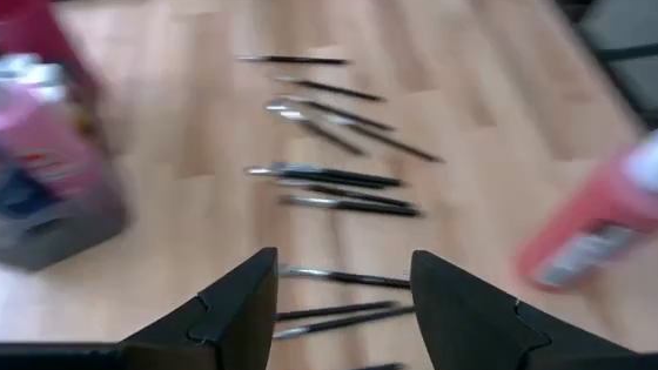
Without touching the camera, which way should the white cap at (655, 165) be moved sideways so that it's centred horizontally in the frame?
left
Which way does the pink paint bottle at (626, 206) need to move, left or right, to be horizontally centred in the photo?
left
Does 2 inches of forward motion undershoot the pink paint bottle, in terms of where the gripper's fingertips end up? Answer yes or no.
Yes.
